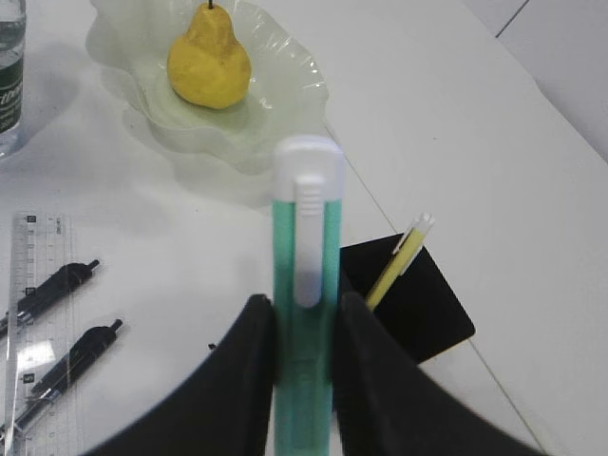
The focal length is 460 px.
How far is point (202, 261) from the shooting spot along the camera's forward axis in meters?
0.348

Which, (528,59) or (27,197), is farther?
(528,59)

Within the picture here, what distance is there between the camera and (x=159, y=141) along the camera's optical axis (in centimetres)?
39.8

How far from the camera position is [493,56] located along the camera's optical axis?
0.904 meters

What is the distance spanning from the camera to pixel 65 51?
41.0cm

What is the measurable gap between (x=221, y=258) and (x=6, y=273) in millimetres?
138

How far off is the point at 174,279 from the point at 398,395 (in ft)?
0.912

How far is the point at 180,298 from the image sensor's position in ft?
1.059

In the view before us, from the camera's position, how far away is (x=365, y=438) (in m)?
0.074

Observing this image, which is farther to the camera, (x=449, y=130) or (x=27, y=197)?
(x=449, y=130)

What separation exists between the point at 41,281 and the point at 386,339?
0.872 feet

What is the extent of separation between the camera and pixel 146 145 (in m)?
0.389

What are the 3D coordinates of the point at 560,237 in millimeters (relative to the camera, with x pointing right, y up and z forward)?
(330, -35, 609)

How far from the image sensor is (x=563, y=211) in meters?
0.656

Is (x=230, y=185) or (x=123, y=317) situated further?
(x=230, y=185)

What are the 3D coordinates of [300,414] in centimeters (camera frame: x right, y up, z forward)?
(-0.1, -4.9, 11.2)

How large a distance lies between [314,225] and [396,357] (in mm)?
32
